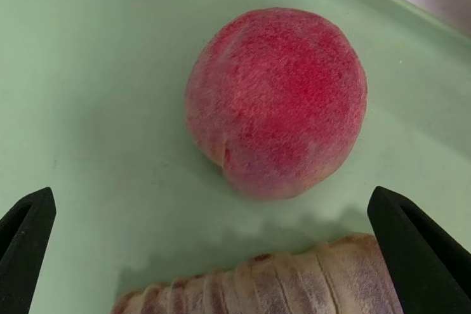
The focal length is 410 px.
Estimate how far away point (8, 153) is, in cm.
21.7
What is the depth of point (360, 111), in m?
0.149
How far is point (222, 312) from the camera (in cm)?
17.4
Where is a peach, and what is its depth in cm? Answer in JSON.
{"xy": [277, 80], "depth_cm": 13.2}
